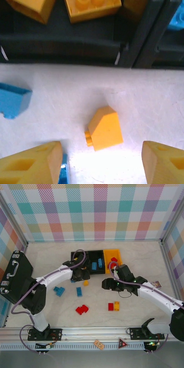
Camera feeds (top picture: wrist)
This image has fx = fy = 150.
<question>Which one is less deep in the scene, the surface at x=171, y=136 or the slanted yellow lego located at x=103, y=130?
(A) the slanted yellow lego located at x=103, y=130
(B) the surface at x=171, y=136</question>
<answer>(A)</answer>
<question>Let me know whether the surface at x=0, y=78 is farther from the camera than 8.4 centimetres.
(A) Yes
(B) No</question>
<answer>(A)</answer>
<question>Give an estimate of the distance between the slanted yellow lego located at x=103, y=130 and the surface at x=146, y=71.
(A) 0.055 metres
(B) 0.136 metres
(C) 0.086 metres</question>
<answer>(C)</answer>
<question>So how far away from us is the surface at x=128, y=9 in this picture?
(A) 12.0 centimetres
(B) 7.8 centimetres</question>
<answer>(A)</answer>
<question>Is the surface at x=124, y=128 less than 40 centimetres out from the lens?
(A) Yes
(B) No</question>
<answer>(A)</answer>
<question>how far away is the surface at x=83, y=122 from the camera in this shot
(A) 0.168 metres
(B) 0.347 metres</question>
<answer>(A)</answer>
